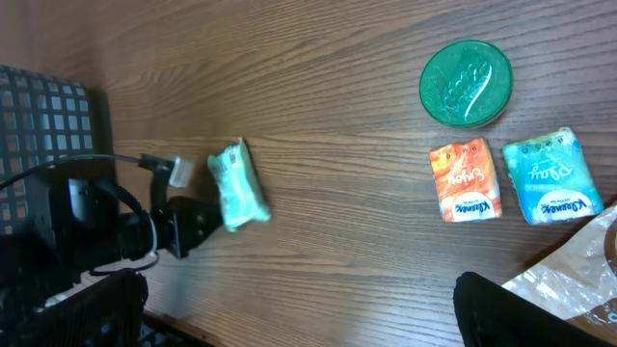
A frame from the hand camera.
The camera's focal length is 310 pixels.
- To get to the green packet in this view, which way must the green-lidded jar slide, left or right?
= left
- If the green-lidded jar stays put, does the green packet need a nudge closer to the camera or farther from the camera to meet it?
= closer
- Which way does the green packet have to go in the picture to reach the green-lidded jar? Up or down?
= up
